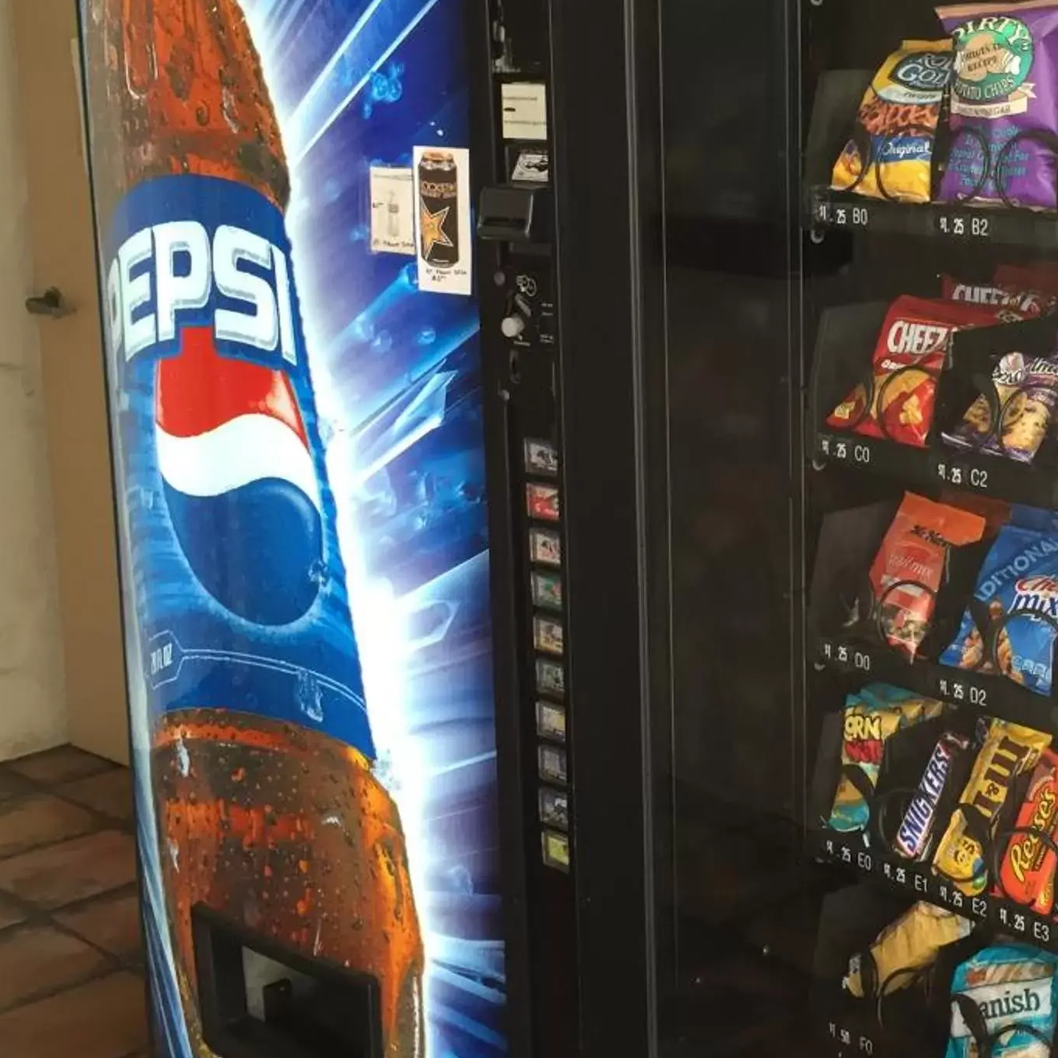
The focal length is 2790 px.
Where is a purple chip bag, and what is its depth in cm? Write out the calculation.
Location: (1008, 101)
Edges: (999, 206), (1015, 4)
Size in the image = √((1015 - 999)² + (206 - 4)²) = 203 px
True size ≈ 18.6 cm
Depth = focal length × true size / size in the image = 2790 × 18.6 / 203 = 255.6 cm
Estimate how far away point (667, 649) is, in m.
2.69
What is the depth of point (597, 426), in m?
2.65
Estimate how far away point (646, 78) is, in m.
2.57
